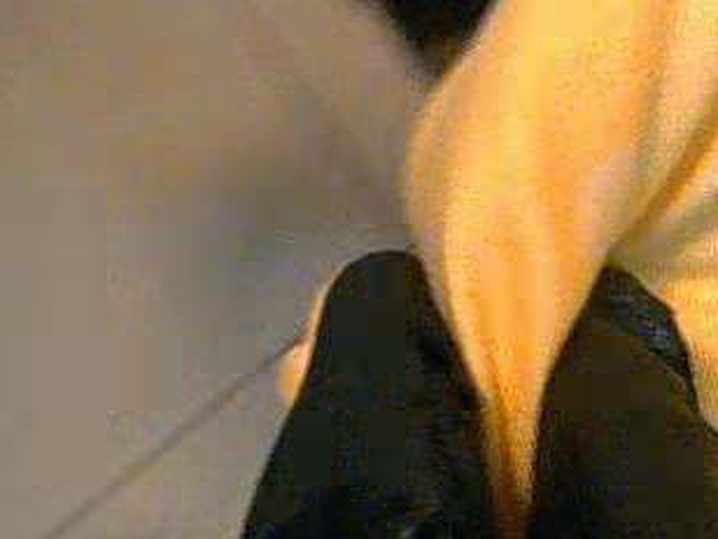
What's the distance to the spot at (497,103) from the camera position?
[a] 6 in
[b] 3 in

b

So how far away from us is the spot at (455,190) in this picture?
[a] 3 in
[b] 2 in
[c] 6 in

a

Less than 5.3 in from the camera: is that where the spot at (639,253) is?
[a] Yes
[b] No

a

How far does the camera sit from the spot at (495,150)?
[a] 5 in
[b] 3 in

b

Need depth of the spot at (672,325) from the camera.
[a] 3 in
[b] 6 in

a

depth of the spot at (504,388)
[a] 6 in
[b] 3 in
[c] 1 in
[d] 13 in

b

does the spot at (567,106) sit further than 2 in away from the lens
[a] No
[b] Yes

b

